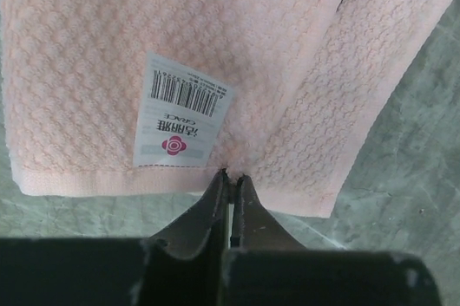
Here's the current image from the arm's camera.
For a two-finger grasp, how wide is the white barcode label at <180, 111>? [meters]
0.03 m.
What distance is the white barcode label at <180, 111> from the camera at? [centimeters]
13 cm.
